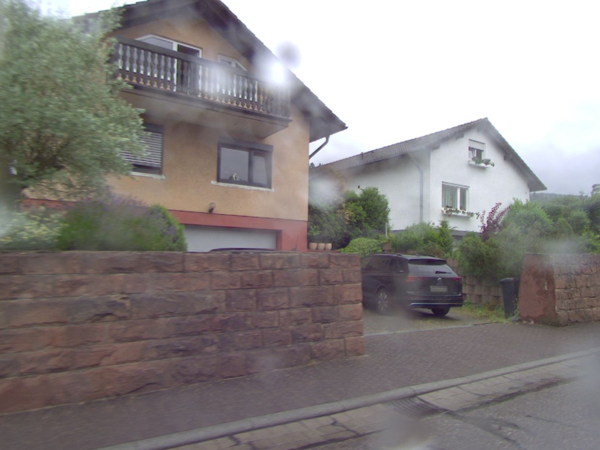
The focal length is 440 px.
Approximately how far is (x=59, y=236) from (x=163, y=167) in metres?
7.89

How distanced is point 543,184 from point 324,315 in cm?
2481

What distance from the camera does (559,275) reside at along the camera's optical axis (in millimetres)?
9391

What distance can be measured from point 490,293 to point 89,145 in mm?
10660

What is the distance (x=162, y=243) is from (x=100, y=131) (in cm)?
168

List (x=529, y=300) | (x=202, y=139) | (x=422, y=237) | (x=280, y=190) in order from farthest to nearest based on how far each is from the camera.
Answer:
(x=422, y=237)
(x=280, y=190)
(x=202, y=139)
(x=529, y=300)

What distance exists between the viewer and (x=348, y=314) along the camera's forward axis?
618 centimetres

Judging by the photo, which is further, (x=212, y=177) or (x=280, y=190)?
(x=280, y=190)

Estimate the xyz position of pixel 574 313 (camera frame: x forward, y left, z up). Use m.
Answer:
(9.47, -5.83, -1.81)

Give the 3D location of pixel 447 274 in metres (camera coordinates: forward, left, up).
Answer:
(9.90, -3.30, -1.08)

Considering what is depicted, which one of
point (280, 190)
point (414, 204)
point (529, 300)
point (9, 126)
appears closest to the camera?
point (9, 126)

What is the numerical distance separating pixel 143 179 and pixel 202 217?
204 cm

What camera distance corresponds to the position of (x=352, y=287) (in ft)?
20.6

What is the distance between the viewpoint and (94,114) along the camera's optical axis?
19.3 ft

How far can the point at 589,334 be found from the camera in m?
7.74

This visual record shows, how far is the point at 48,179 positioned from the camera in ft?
17.2

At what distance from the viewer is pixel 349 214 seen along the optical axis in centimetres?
1637

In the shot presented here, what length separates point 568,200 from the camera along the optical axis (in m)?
26.1

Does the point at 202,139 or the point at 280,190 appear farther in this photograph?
the point at 280,190

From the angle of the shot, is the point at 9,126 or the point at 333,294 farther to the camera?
the point at 333,294

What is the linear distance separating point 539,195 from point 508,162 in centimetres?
375

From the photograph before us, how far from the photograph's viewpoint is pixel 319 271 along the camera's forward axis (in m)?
6.02

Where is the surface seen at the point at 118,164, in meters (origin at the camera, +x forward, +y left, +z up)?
(6.26, 2.62, 0.84)
